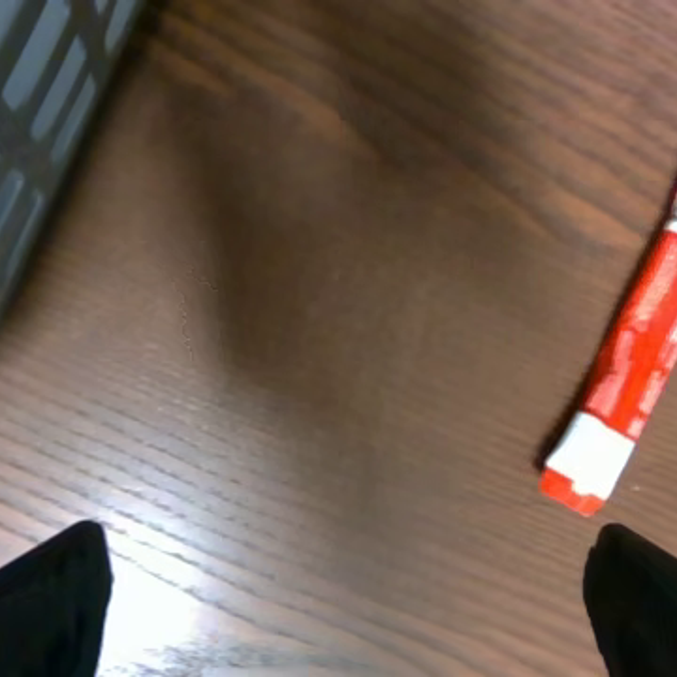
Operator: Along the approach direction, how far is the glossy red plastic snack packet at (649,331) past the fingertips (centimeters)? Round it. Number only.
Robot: 15
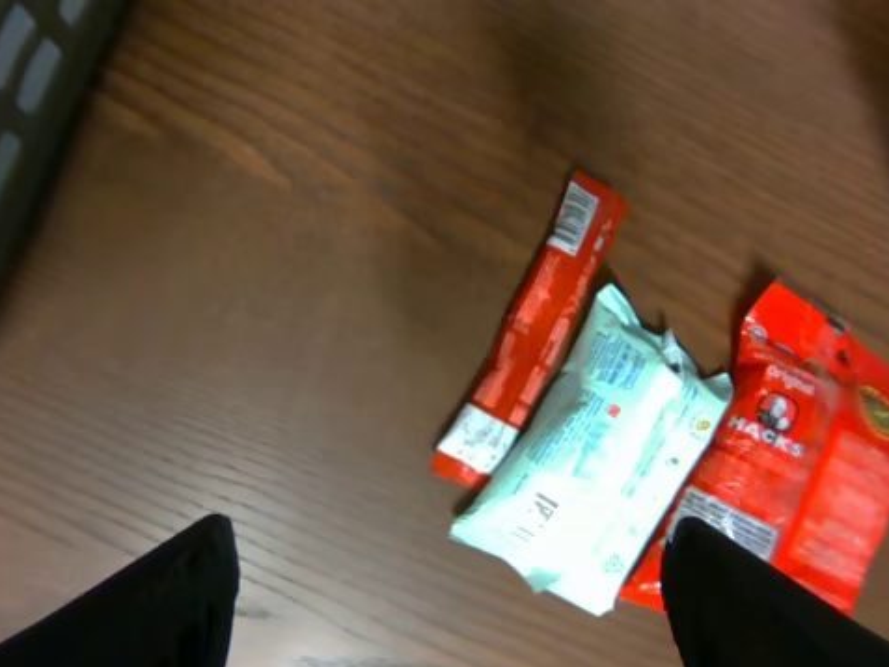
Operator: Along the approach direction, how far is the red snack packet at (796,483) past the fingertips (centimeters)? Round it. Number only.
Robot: 14
